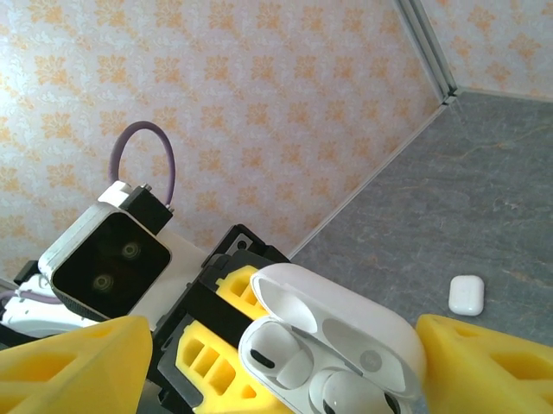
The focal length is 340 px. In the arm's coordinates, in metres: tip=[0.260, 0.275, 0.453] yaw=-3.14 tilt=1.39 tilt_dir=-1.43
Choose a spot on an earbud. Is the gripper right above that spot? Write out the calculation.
Earbud: pixel (337, 392)
Going straight down, the gripper lands at: (310, 352)
Error right in the image ≈ 0.004 m
Error up in the image ≈ -0.010 m
Image right, in the arm's axes = (cos(yaw), sin(yaw)) = (cos(-3.14), sin(-3.14)) = (-1.000, -0.002)
Image up, in the arm's axes = (-sin(yaw), cos(yaw)) = (0.002, -1.000)
Move = error right × image right + error up × image up = 0.004 × (-1.000, -0.002) + (-0.010) × (0.002, -1.000) = (-0.004, 0.010) m
New position = tip + move = (0.260, 0.275) + (-0.004, 0.010) = (0.256, 0.285) m
Length of the move = √((-0.004)² + 0.010²) = 0.011 m
Lined up (within 0.02 m)? 0.011 < 0.02, so yes
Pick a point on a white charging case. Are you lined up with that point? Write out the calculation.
White charging case: pixel (348, 332)
Going straight down, the gripper lands at: (310, 352)
Error right in the image ≈ 0.016 m
Error up in the image ≈ -0.002 m
Image right, in the arm's axes = (cos(yaw), sin(yaw)) = (cos(-3.14), sin(-3.14)) = (-1.000, -0.002)
Image up, in the arm's axes = (-sin(yaw), cos(yaw)) = (0.002, -1.000)
Move = error right × image right + error up × image up = 0.016 × (-1.000, -0.002) + (-0.002) × (0.002, -1.000) = (-0.016, 0.002) m
New position = tip + move = (0.260, 0.275) + (-0.016, 0.002) = (0.244, 0.277) m
Length of the move = √((-0.016)² + 0.002²) = 0.016 m
Lined up (within 0.02 m)? 0.016 < 0.02, so yes
